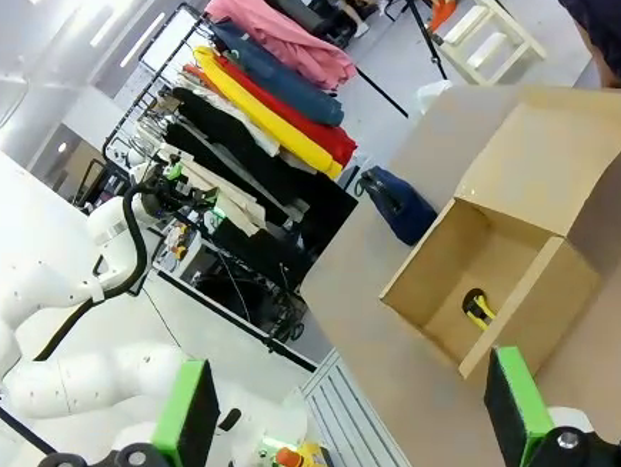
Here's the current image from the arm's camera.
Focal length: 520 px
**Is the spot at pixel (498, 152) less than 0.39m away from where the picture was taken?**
No.

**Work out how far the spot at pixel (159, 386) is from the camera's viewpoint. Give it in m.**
0.91

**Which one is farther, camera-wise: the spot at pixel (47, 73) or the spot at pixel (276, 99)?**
spot at pixel (47, 73)

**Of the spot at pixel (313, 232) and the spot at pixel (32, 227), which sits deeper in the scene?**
spot at pixel (313, 232)

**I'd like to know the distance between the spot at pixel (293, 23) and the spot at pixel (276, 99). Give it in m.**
0.38

